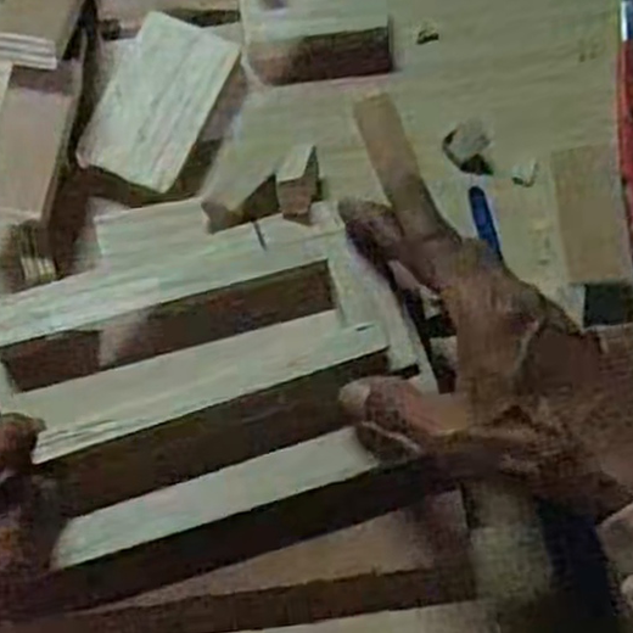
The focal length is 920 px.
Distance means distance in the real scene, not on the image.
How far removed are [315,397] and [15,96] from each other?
22.2 centimetres

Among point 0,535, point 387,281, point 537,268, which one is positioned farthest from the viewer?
point 537,268

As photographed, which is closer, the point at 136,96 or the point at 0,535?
the point at 0,535

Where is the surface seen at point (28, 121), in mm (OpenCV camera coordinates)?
(-148, -101, 468)

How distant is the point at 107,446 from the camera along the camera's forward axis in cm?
40.2

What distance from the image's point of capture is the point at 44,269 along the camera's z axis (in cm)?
47.0

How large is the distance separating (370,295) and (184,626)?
18.5 centimetres

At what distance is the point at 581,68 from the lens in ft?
1.819

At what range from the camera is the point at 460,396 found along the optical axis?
1.294ft

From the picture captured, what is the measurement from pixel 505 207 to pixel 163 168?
0.187m

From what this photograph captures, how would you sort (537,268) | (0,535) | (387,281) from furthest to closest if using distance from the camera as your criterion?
(537,268), (387,281), (0,535)

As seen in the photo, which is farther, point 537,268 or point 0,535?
point 537,268

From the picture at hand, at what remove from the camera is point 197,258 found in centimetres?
46.0

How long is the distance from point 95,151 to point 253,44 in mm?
112

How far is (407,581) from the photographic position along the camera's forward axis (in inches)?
17.86

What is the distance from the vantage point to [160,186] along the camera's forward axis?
0.490 meters

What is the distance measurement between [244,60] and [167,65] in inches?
1.85

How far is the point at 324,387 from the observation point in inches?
16.64

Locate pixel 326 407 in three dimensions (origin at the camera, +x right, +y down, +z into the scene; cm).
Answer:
(0.4, 4.2, 42.5)

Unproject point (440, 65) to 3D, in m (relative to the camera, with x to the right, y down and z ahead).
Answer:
(0.066, -0.139, 0.548)

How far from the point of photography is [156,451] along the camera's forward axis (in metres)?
0.411

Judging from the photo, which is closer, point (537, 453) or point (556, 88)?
point (537, 453)

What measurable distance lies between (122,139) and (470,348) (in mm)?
224
